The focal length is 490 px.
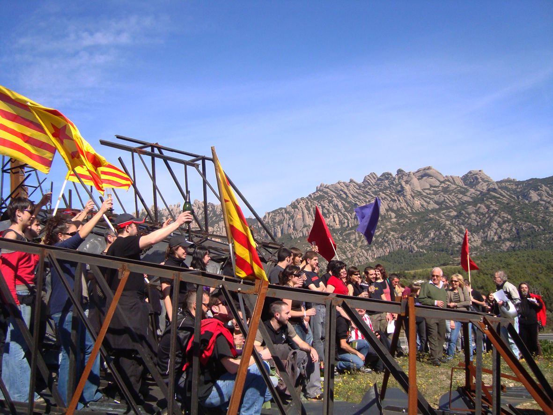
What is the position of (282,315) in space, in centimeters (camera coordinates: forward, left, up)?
(541, -7, -119)

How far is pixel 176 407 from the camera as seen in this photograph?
376cm

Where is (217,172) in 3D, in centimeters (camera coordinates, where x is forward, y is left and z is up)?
(388, 47, 28)

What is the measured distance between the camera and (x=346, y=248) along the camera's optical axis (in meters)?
68.4

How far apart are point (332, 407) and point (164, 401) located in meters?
2.24

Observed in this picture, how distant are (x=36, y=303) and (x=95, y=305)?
80 centimetres

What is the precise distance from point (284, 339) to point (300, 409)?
2486 mm

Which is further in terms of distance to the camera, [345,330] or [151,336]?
[345,330]

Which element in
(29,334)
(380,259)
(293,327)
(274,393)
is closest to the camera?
(274,393)

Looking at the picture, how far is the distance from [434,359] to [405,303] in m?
6.16

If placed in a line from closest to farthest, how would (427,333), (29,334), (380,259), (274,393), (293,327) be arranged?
1. (274,393)
2. (29,334)
3. (293,327)
4. (427,333)
5. (380,259)

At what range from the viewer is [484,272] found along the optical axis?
50406 millimetres

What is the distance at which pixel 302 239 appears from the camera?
2842 inches

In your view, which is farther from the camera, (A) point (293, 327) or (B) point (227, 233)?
(A) point (293, 327)

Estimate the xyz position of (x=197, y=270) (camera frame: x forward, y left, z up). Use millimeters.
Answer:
(3729, 604, -481)

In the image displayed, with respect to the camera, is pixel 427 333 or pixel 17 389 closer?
pixel 17 389

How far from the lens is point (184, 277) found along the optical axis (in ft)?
12.0

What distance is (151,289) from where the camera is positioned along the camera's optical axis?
573cm

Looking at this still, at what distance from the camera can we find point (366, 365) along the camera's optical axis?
8125 mm

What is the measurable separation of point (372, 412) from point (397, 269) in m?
64.7

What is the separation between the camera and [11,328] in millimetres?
4430

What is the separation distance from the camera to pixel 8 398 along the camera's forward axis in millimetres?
4117

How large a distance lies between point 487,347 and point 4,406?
31.7ft
